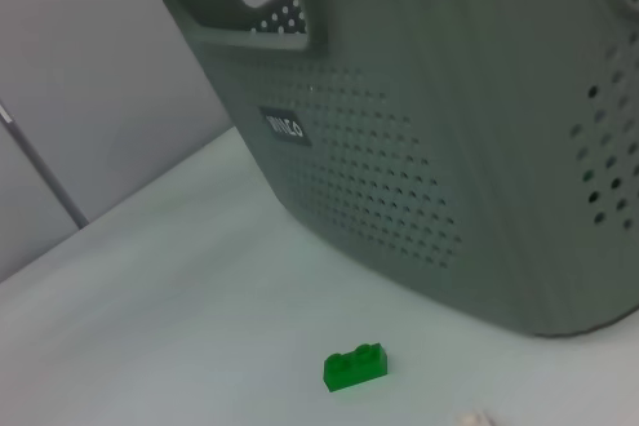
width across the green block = 1.7 centimeters
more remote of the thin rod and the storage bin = the thin rod
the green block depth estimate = 39.3 centimeters
